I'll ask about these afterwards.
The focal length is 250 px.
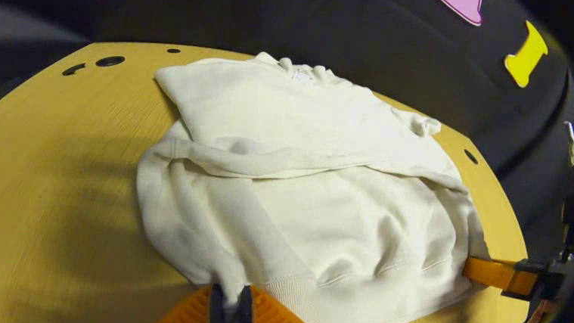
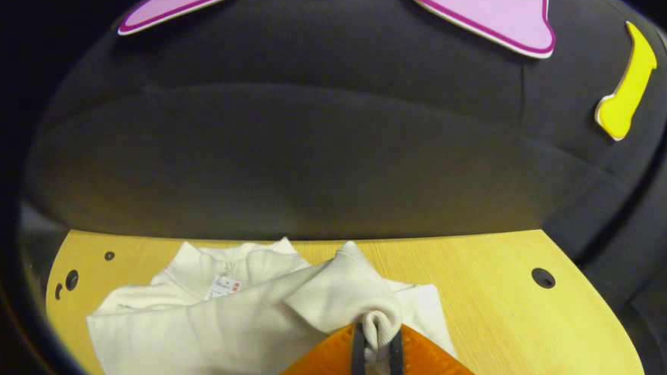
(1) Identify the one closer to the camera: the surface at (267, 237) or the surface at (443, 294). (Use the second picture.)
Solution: the surface at (443, 294)
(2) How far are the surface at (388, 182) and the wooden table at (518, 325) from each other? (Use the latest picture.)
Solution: 27.6 cm
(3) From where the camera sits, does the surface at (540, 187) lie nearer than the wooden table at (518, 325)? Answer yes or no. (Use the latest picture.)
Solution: no
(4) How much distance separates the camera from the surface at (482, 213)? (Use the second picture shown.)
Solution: 29.8 cm
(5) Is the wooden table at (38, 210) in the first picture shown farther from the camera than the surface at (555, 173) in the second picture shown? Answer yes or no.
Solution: no
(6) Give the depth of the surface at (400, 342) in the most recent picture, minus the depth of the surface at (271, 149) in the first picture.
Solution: -12.9 cm
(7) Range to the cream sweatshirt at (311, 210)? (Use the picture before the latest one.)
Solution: 19.0 cm
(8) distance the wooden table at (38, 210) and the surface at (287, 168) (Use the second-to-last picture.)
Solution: 21.6 cm
